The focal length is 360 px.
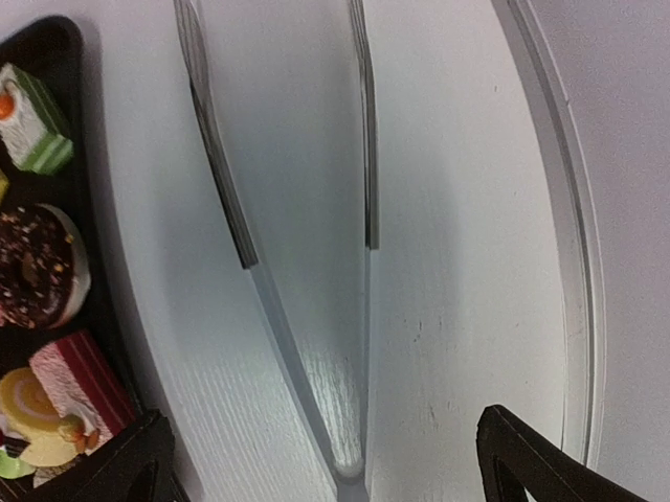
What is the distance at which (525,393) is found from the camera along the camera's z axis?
185 mm

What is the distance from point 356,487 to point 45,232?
0.222m

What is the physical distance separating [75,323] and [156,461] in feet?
0.446

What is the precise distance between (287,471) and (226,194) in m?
0.158

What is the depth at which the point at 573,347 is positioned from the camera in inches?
7.78

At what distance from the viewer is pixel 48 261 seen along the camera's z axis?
141 mm

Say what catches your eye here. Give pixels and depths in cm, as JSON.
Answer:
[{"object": "white table", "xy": [461, 315], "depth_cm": 18.0}]

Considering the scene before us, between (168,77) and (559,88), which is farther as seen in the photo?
(559,88)

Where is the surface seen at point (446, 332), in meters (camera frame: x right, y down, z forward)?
(0.063, 0.042, 0.180)

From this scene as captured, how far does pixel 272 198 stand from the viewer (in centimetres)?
17.3

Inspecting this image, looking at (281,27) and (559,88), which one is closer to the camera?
(281,27)

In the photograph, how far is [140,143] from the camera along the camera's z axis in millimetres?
169

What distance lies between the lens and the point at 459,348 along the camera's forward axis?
181mm

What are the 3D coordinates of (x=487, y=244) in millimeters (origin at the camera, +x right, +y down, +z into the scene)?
(85, -4, 179)

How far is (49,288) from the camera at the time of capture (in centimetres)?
14.1

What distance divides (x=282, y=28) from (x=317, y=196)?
96 millimetres

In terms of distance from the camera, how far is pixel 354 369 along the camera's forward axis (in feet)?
0.589
